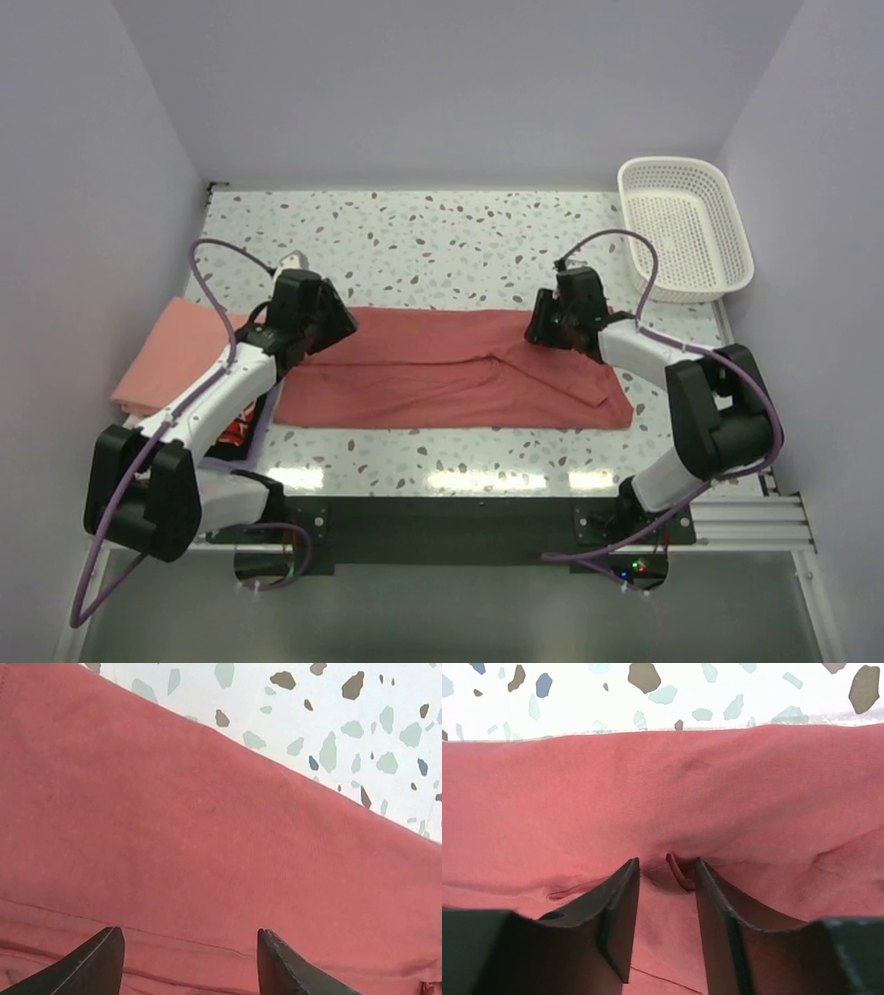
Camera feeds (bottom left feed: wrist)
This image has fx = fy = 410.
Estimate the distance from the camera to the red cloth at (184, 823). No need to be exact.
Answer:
0.24 meters or so.
